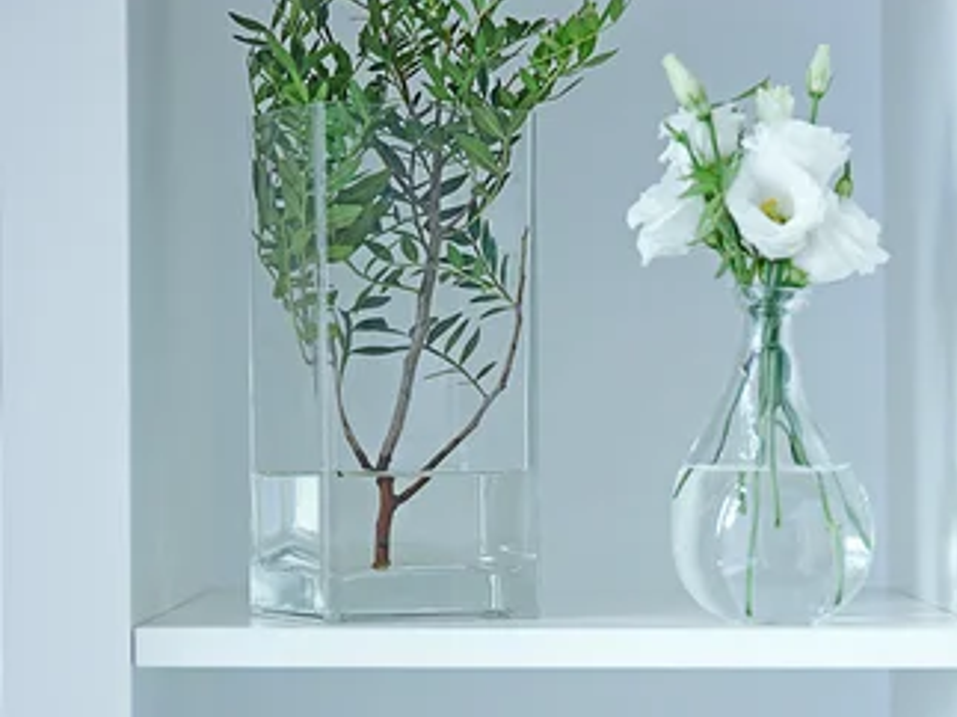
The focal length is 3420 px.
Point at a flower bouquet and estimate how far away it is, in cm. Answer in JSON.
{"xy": [765, 422], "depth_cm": 137.4}
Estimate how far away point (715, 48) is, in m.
1.594
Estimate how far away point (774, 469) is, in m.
1.362
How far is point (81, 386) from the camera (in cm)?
130.7
